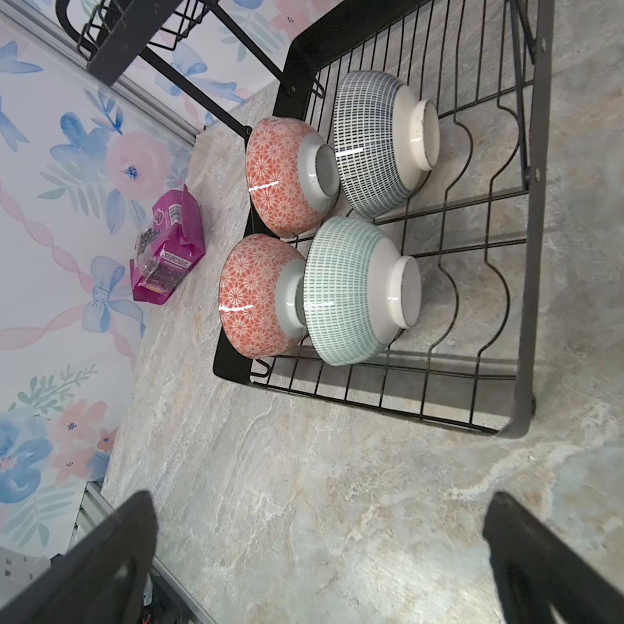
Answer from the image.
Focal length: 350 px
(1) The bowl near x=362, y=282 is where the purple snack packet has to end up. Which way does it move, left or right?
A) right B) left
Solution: A
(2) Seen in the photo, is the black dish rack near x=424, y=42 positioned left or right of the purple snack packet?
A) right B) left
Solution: A
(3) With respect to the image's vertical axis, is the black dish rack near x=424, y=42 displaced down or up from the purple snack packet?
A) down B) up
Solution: B
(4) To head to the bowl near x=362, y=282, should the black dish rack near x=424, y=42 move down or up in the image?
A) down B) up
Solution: A
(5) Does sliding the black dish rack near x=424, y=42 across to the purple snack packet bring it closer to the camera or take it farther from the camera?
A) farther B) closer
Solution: A
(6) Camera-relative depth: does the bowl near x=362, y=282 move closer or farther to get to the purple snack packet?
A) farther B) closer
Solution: A
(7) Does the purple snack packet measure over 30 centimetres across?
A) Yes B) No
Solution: B
